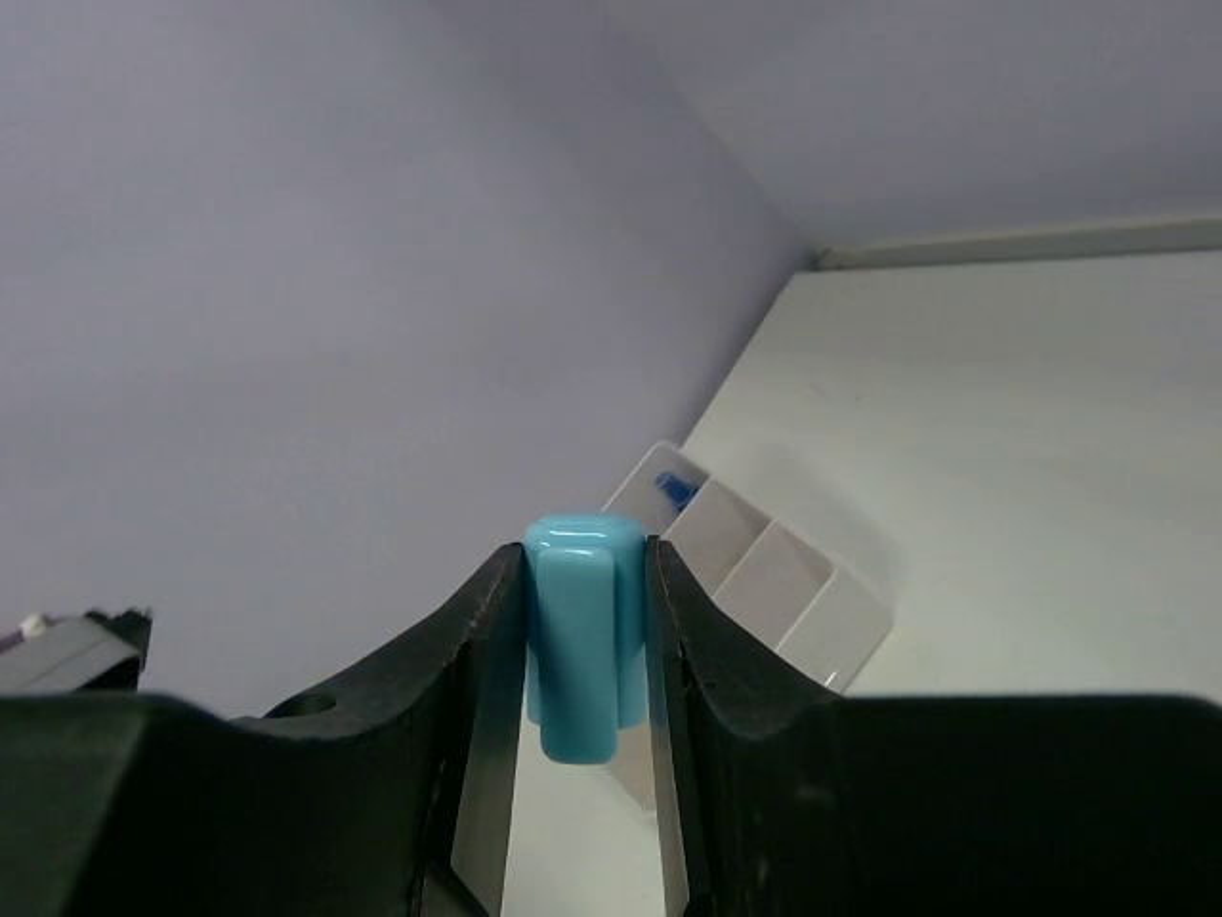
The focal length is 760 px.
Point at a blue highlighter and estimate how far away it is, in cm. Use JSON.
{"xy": [587, 558], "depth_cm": 13.3}
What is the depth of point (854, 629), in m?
0.459
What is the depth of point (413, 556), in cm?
68.4
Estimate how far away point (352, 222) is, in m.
0.608
